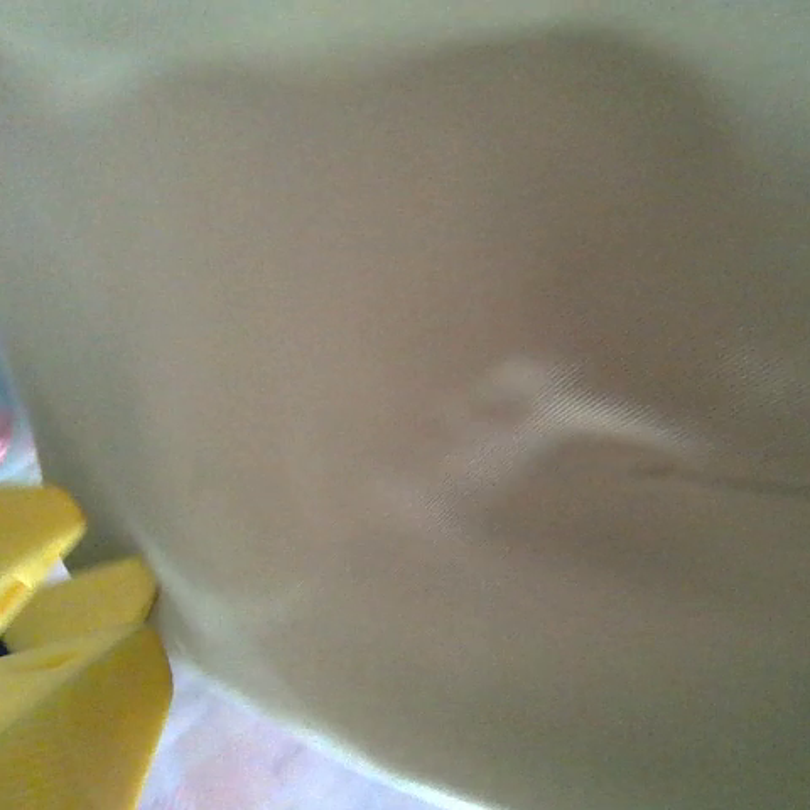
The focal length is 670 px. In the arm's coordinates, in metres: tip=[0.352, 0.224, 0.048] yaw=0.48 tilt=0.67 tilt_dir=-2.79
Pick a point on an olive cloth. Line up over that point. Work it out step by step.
Olive cloth: pixel (544, 439)
Spot straight below the gripper: (618, 542)
Error right in the image ≈ -0.015 m
Error up in the image ≈ 0.017 m
Image right, in the arm's axes = (cos(yaw), sin(yaw)) = (cos(0.48), sin(0.48)) = (0.887, 0.462)
Image up, in the arm's axes = (-sin(yaw), cos(yaw)) = (-0.462, 0.887)
Move = error right × image right + error up × image up = -0.015 × (0.887, 0.462) + 0.017 × (-0.462, 0.887) = (-0.021, 0.008) m
Goal = tip + move = (0.352, 0.224) + (-0.021, 0.008) = (0.331, 0.232) m
Length of the move = √((-0.021)² + 0.008²) = 0.022 m
Lined up already (within 0.02 m)? 0.022 ≥ 0.02, so no
